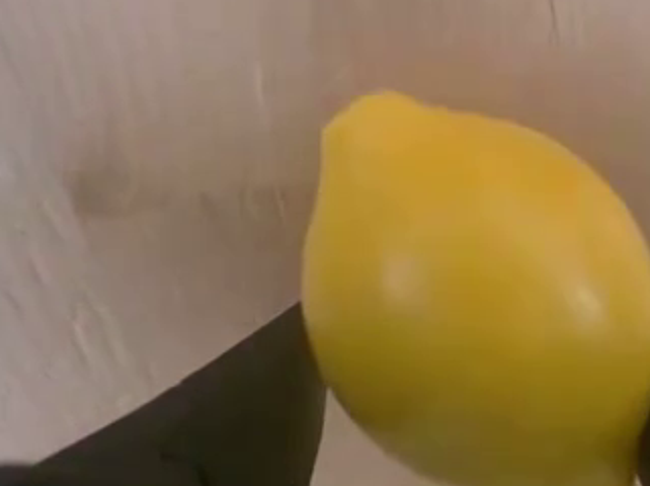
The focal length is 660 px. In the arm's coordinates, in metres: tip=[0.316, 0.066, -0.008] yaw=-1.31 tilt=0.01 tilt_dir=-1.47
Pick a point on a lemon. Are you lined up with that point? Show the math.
Lemon: pixel (480, 298)
Spot straight below the gripper: (476, 340)
Offset right in the picture: about -0.003 m
Offset up in the picture: about 0.021 m
Picture right, in the arm's axes = (cos(yaw), sin(yaw)) = (cos(-1.31), sin(-1.31)) = (0.258, -0.966)
Picture up, in the arm's axes = (-sin(yaw), cos(yaw)) = (0.966, 0.258)
Move = offset right * picture right + offset up * picture up = -0.003 * (0.258, -0.966) + 0.021 * (0.966, 0.258) = (0.020, 0.008) m
New position = tip + move = (0.316, 0.066) + (0.020, 0.008) = (0.336, 0.074) m
Length of the move = sqrt(0.020^2 + 0.008^2) = 0.022 m
Lined up (within 0.02 m)? 0.022 >= 0.02, so no
